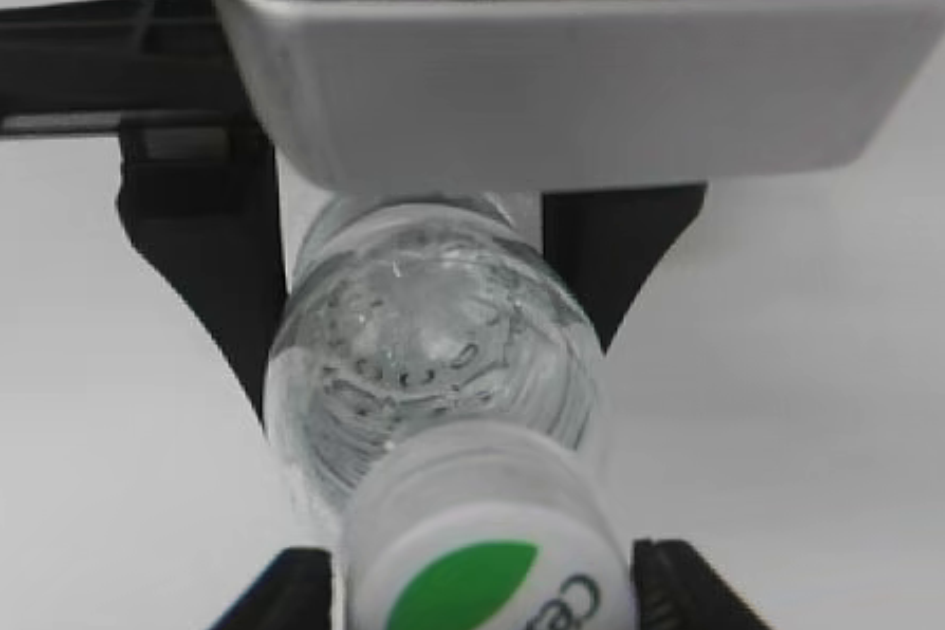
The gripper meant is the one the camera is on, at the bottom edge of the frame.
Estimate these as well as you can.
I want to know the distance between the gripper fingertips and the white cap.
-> 2 centimetres
